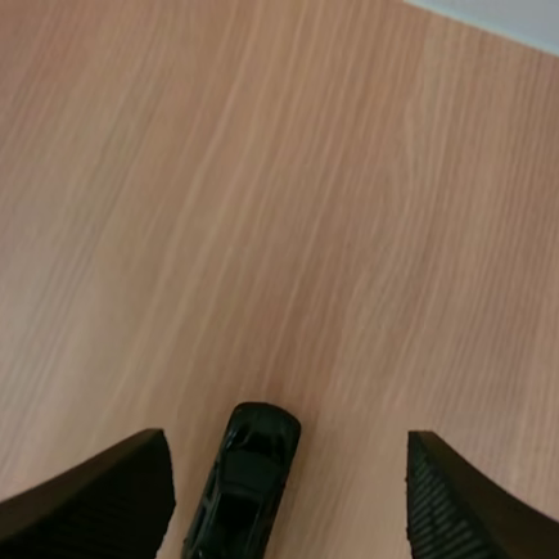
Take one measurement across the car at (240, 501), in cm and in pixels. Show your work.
Actual span ~ 2.7 cm
Edge pixels: (203, 489), (275, 513)
Span in the image = sqrt((275 - 203)**2 + (513 - 489)**2) = 76 px
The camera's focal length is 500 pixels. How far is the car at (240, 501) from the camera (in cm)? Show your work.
Distance from the camera = focal length * actual span / span in the image = 500 * 2.7 / 76 = 17.8 cm
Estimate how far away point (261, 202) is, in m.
0.215
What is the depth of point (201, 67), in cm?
22.2
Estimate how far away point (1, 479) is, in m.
0.183
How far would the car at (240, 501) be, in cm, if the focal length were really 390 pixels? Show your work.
Distance from the camera = focal length * actual span / span in the image = 390 * 2.7 / 76 = 13.9 cm
